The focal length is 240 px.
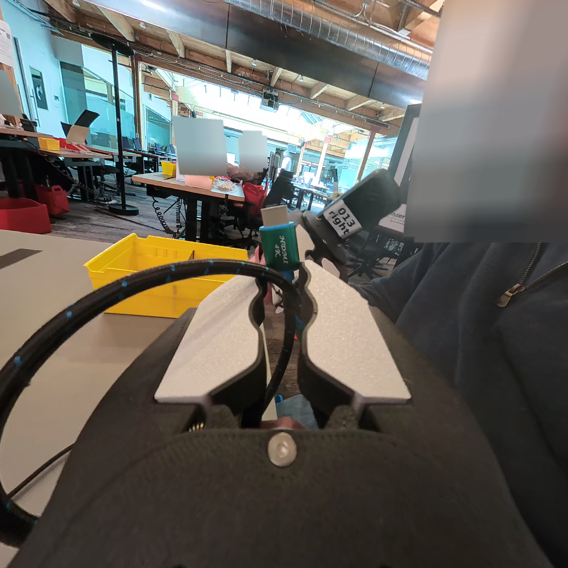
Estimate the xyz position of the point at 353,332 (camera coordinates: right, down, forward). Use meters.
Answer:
(0.024, 0.017, 0.081)

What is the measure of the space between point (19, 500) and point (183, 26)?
4757 mm

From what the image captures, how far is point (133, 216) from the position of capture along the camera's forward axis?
11.206 ft

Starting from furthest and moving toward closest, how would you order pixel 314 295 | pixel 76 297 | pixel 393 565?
pixel 76 297
pixel 314 295
pixel 393 565

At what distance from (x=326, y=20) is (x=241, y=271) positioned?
4.22 m

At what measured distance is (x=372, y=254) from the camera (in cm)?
268.8

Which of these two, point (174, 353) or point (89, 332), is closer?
point (174, 353)

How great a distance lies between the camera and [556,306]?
8.70 inches

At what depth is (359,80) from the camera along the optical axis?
3687 millimetres

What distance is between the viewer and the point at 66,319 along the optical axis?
62mm

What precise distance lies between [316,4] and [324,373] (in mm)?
4363

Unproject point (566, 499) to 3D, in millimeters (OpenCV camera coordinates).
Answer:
(204, 156, 172)

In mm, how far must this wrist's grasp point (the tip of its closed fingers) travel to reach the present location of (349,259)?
3701

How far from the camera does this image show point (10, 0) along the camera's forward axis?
12.934 feet

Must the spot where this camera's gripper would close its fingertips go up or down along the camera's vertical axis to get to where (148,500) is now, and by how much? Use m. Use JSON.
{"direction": "down", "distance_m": 0.049}

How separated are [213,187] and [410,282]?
6.072 ft

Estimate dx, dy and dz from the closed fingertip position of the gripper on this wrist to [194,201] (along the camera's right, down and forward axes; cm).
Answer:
(-66.6, -60.1, 163.2)

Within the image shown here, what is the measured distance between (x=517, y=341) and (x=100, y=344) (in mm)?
555

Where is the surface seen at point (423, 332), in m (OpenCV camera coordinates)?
(0.190, 0.066, 0.323)

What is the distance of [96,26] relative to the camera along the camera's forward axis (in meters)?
4.97

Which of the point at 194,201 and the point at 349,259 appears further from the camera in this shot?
the point at 349,259

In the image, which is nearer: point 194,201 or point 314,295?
point 314,295

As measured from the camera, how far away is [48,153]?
2259 mm

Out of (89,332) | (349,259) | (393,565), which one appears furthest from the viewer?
(349,259)

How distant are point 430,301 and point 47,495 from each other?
483 mm

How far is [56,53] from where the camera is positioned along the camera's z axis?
16.174 ft

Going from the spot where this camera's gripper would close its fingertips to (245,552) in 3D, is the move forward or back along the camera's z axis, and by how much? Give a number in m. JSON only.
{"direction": "back", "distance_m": 0.105}
